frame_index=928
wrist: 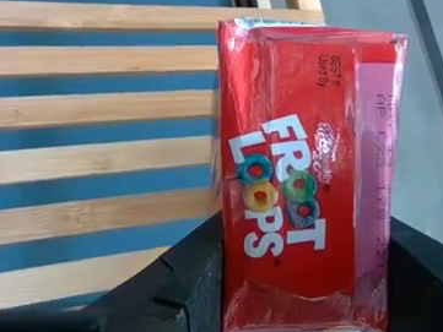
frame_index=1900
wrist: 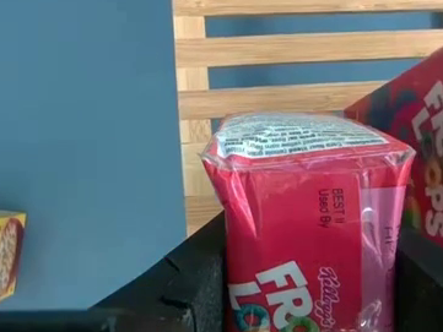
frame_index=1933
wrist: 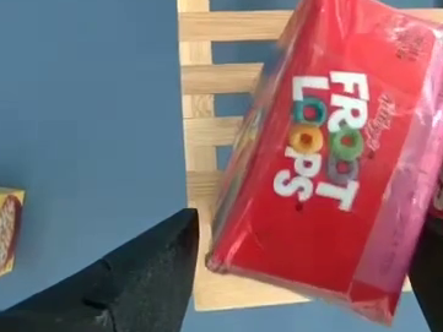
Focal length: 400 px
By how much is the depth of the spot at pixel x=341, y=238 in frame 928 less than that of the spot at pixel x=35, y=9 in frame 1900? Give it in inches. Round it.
12 inches

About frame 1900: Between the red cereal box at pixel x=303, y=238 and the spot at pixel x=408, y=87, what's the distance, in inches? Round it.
3 inches

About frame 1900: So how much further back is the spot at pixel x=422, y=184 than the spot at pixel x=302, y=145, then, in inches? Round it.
1 inch

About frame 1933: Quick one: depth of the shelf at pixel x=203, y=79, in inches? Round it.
8 inches

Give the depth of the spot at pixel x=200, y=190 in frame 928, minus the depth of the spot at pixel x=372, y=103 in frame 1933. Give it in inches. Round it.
5 inches

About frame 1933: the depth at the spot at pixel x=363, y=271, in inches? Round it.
4 inches

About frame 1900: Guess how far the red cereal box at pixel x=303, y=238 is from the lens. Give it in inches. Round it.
3 inches

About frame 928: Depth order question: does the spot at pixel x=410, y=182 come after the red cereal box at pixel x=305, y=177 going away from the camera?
yes

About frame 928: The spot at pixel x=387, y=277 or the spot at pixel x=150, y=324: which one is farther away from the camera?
the spot at pixel x=387, y=277

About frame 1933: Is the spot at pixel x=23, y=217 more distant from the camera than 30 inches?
no

